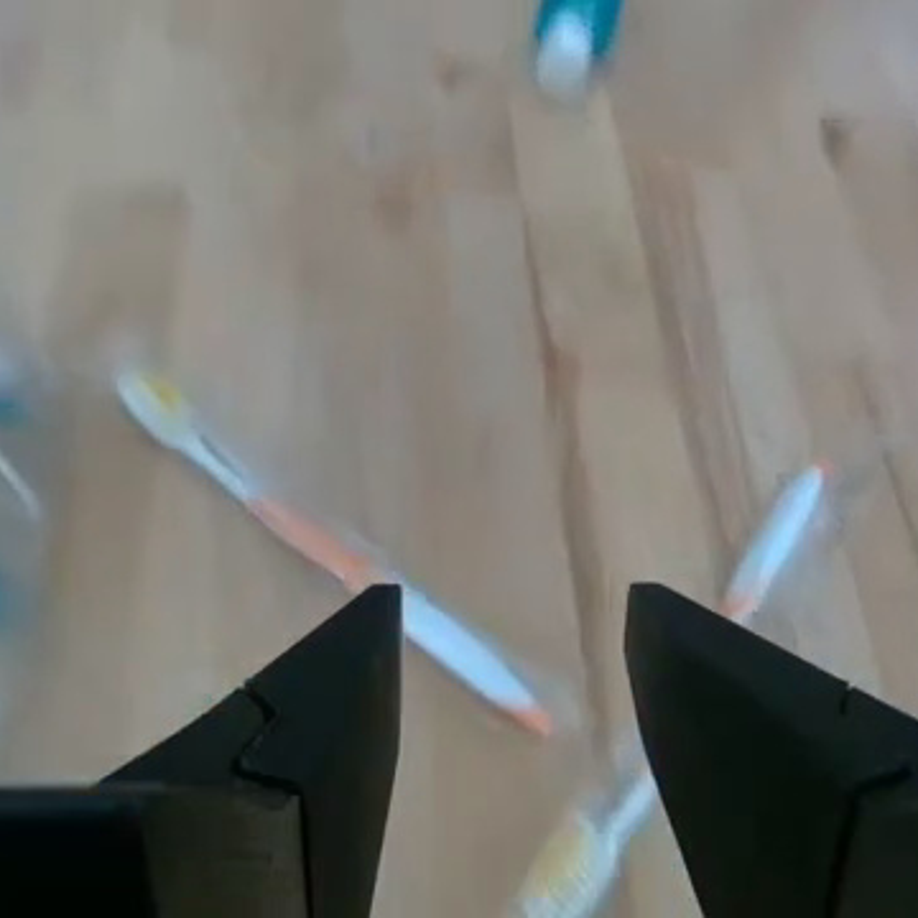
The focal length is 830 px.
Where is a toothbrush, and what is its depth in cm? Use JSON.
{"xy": [156, 406], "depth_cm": 28.3}
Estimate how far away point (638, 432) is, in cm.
28.6
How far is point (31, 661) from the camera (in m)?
0.24
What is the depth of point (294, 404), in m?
0.29
